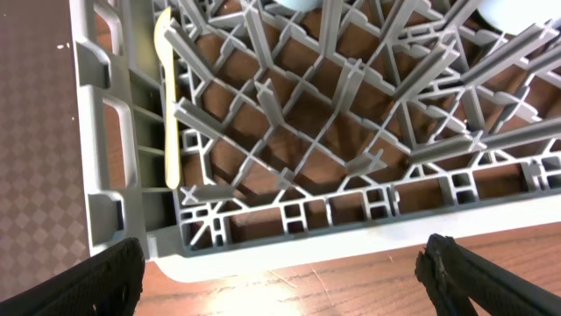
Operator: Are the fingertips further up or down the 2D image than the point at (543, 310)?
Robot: up
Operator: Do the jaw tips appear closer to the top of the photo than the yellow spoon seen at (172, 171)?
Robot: no
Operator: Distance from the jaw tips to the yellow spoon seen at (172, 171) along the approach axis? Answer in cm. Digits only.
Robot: 13.2
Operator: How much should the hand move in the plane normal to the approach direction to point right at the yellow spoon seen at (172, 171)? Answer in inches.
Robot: 3.4 to the left, then 1.4 down
